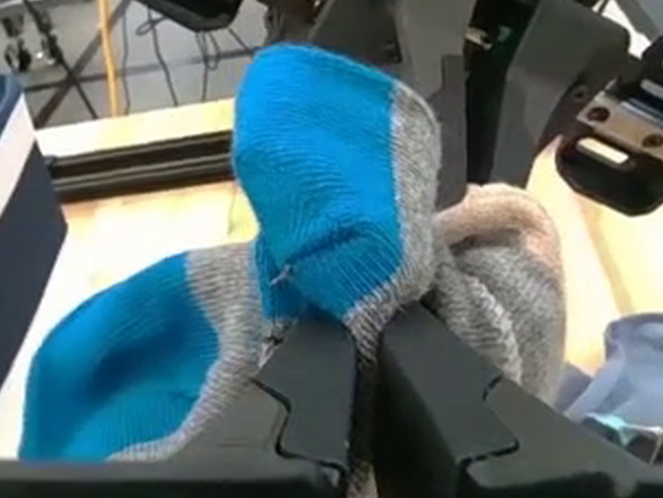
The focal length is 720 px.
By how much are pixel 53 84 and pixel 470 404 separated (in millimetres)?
2611

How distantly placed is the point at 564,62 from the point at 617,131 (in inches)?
2.09

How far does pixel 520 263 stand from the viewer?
123mm

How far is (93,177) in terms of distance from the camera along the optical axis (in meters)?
0.78

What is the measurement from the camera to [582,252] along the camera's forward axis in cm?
57.6

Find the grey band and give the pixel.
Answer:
(408, 261)

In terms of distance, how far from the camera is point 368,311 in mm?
94

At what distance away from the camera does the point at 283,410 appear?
0.07 metres

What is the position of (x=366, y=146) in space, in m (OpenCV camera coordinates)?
(0.005, -0.015, 0.106)

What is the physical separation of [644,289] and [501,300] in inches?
18.22

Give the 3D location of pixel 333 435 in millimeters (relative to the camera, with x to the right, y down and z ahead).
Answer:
(0, 17, 65)

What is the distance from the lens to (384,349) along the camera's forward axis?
87 mm

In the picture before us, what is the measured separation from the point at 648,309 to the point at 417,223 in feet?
1.55

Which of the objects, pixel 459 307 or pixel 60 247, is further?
pixel 60 247

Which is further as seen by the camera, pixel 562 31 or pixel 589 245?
pixel 589 245

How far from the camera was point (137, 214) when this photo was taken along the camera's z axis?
0.74 meters

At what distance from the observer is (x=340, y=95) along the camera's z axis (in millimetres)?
110

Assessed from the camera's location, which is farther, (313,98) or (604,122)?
(604,122)
